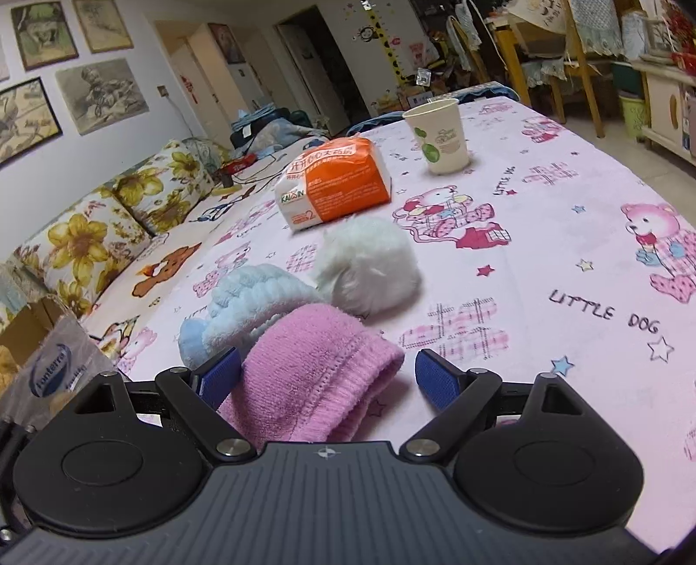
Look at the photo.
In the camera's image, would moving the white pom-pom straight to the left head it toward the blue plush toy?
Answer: yes
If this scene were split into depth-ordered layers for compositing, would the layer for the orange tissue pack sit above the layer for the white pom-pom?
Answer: no
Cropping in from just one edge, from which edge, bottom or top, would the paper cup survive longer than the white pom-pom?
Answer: bottom
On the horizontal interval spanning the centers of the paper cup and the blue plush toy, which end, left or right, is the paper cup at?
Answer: right
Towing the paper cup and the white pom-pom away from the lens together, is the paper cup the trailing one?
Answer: no
